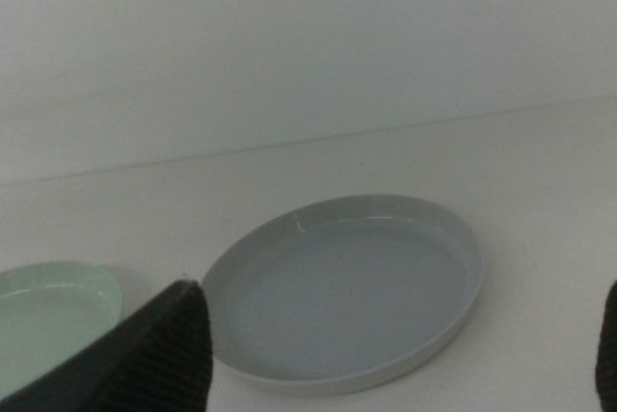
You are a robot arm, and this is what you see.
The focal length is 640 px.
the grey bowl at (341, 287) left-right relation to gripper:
left
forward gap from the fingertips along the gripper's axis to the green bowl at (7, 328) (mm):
267
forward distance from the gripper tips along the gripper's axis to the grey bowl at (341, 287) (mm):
268
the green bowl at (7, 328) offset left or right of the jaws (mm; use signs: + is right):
-251
